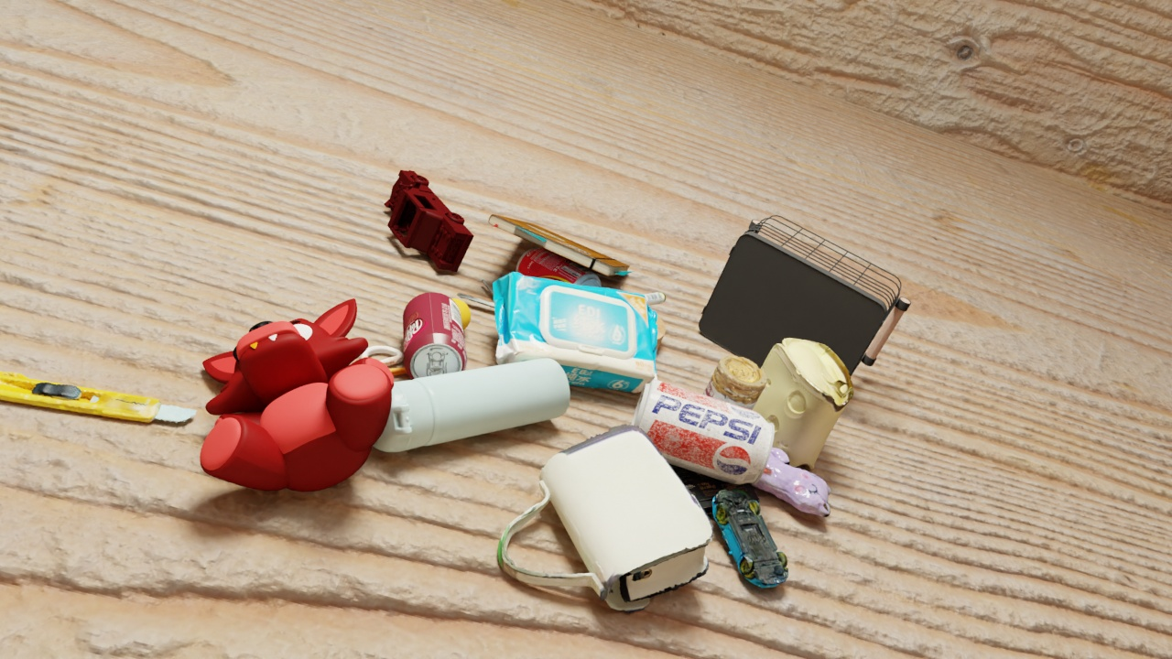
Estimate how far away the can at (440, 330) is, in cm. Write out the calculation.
Opposite edges: (433, 292), (433, 375)
Physical size ≈ 8.8 cm
Size in pixels = 375 - 292 = 83 px
Focal length ≈ 840 px
Distance = focal length × physical size / size in pixels = 840 × 8.8 / 83 = 89.1 cm
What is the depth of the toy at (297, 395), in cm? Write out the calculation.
Opposite edges: (206, 404), (391, 404)
Physical size ≈ 16.1 cm
Size in pixels = 391 - 206 = 185 px
Distance = focal length × physical size / size in pixels = 840 × 16.1 / 185 = 73.1 cm
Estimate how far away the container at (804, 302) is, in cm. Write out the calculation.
Opposite edges: (724, 267), (881, 349)
Physical size ≈ 23.9 cm
Size in pixels = √((881 - 724)² + (349 - 267)²) = 177 px
Distance = focal length × physical size / size in pixels = 840 × 23.9 / 177 = 113.4 cm
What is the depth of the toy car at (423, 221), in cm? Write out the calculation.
Opposite edges: (392, 188), (461, 262)
Physical size ≈ 13.2 cm
Size in pixels = √((461 - 392)² + (262 - 188)²) = 101 px
Distance = focal length × physical size / size in pixels = 840 × 13.2 / 101 = 109.8 cm
